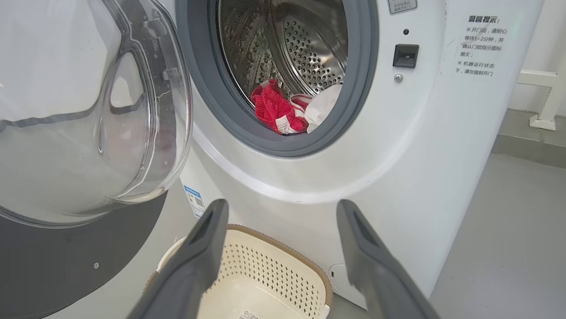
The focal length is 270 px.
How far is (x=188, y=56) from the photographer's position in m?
0.486

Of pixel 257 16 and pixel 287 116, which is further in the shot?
pixel 257 16

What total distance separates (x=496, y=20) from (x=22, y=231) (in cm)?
44.7

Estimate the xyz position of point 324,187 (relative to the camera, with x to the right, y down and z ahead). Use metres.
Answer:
(0.066, 0.046, 0.439)

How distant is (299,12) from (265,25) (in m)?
0.101

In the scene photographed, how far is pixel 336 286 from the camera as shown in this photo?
0.524 m

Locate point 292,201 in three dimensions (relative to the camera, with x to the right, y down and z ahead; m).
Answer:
(0.016, 0.074, 0.480)

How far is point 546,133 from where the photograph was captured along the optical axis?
3.146 ft

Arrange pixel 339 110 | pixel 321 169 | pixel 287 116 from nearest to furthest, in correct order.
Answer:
pixel 339 110 < pixel 321 169 < pixel 287 116

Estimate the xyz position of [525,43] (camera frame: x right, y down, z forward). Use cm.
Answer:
(19.2, -9.2, 22.4)

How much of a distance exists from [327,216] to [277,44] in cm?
56.7

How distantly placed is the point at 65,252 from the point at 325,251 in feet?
1.269

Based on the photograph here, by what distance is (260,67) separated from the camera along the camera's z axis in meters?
0.768

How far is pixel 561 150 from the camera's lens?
0.885 metres

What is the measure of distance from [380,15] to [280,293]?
520 mm

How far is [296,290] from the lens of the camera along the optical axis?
526 millimetres

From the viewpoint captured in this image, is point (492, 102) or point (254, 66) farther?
point (254, 66)

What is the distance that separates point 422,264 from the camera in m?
0.378

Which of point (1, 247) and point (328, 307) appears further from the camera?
point (328, 307)

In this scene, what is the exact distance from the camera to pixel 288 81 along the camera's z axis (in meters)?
0.822

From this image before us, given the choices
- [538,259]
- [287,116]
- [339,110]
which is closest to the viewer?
[339,110]

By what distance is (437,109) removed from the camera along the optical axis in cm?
28.2

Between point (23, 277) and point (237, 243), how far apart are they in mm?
386
